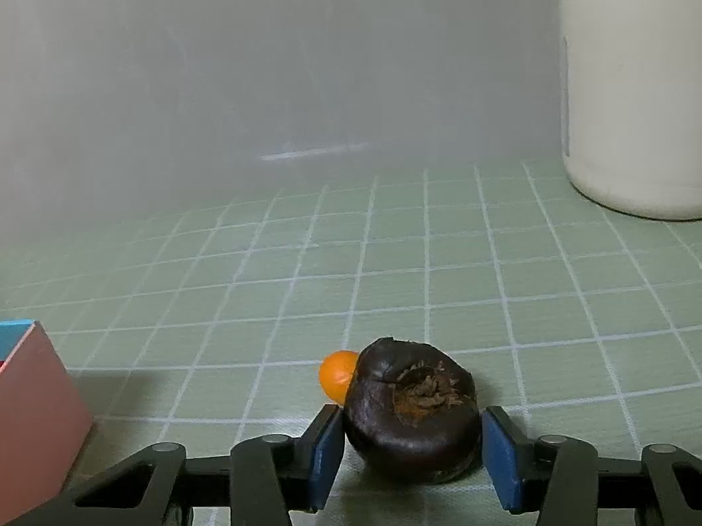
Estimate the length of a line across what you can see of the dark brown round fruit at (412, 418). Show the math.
Physical size ≈ 4.3 cm
Endpoints: (402, 480), (426, 343)
Apparent size = √((426 − 402)² + (480 − 343)²) = 139 px
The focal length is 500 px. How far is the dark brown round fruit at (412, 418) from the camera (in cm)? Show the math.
Depth = focal length × physical size / apparent size = 500 × 4.3 / 139 = 15.5 cm
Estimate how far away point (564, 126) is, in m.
0.31
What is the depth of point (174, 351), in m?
0.23
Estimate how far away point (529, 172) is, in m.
0.36
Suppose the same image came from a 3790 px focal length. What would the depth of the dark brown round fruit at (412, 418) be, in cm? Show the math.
Depth = focal length × physical size / apparent size = 3790 × 4.3 / 139 = 117.2 cm
